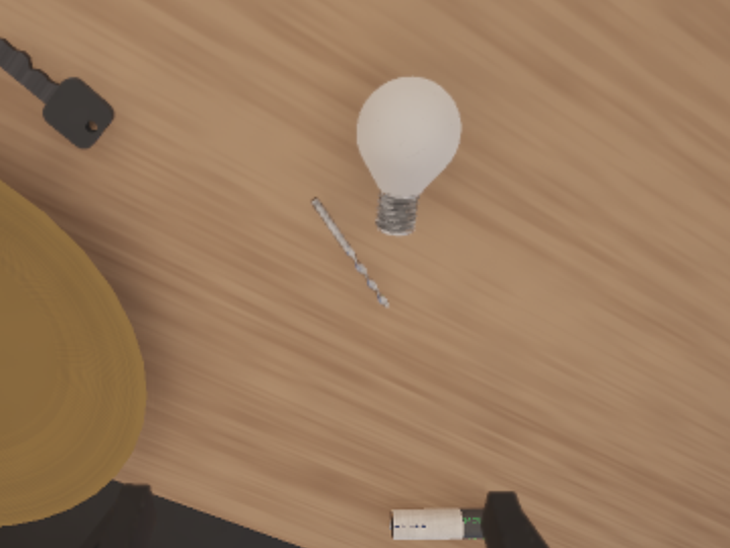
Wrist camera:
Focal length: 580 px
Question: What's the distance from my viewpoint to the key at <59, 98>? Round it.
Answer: 18 centimetres.

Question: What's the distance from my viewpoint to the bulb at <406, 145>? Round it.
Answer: 17 centimetres.

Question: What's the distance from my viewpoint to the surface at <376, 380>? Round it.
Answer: 25 centimetres.

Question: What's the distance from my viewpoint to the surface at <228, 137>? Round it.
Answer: 20 centimetres.

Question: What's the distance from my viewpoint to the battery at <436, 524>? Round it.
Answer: 28 centimetres.

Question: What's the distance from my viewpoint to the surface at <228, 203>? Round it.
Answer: 21 centimetres.

